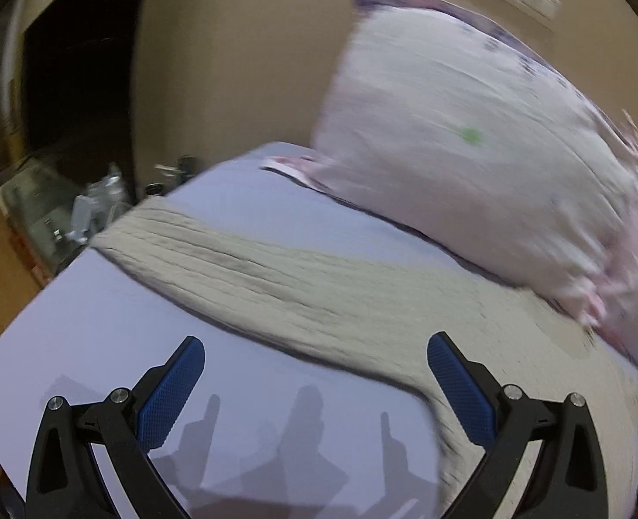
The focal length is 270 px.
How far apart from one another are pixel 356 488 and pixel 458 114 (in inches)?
12.17

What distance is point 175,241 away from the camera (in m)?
0.208

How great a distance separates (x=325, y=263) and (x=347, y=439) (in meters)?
0.144

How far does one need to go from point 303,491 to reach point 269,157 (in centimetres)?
37.3

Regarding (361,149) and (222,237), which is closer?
(222,237)

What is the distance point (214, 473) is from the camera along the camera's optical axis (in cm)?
10.3

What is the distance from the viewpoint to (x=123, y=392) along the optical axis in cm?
5.8

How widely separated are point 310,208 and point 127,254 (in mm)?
195

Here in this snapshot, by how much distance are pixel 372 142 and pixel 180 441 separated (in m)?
0.303

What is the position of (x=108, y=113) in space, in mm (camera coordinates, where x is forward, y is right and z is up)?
(382, -453, 316)

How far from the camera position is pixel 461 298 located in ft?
0.777

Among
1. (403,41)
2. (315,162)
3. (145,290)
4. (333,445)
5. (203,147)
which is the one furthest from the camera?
(203,147)

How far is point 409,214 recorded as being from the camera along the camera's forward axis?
0.269m

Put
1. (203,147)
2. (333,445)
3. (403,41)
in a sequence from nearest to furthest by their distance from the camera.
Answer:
(333,445), (403,41), (203,147)

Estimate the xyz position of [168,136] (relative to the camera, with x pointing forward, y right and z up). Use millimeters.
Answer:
(507, -348, 284)

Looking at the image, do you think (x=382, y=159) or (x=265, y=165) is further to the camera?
(x=265, y=165)

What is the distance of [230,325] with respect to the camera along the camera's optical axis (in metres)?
0.177

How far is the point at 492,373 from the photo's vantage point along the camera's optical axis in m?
0.176

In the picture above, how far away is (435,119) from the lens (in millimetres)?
226

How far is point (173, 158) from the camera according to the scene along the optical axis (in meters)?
0.541

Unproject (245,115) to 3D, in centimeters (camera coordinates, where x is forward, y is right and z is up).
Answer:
(45.0, -14.1, 27.4)

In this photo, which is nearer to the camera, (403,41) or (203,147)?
(403,41)

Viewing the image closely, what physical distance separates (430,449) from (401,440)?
24mm
